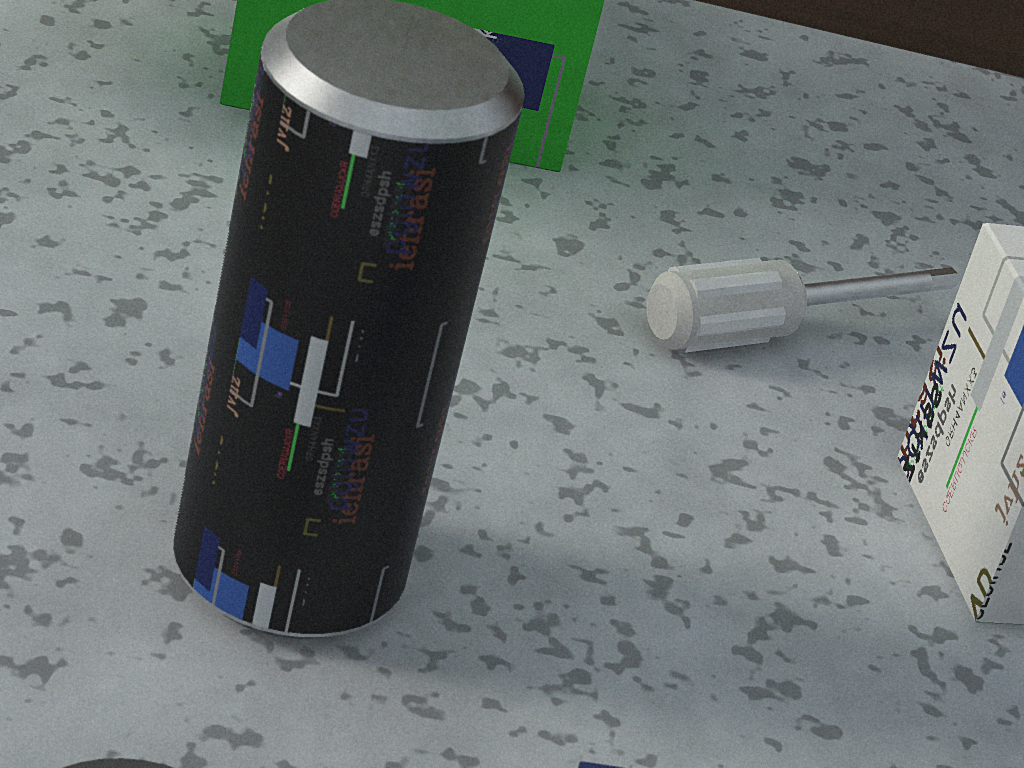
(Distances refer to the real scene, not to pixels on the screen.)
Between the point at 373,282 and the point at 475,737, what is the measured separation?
4.19 inches

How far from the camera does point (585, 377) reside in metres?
0.686

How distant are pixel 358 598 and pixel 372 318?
0.247 feet

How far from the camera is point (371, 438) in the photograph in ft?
1.782

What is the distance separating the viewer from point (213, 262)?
2.276 ft

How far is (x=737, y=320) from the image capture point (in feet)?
2.292

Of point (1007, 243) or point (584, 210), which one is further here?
point (584, 210)

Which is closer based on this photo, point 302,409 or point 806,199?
point 302,409

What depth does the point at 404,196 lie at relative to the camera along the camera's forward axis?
509mm

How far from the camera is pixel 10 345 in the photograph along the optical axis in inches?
25.34

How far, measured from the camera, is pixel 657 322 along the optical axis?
0.702m

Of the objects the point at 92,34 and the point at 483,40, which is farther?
the point at 92,34

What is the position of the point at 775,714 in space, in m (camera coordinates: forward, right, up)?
(0.590, 0.059, -0.074)

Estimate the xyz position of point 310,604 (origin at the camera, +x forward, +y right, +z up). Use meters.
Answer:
(0.566, -0.043, -0.047)

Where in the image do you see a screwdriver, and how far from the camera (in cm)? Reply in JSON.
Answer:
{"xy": [758, 300], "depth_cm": 70.2}

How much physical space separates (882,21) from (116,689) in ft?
1.936

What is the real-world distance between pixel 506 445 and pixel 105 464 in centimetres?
10.2

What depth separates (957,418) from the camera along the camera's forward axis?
65.2 centimetres
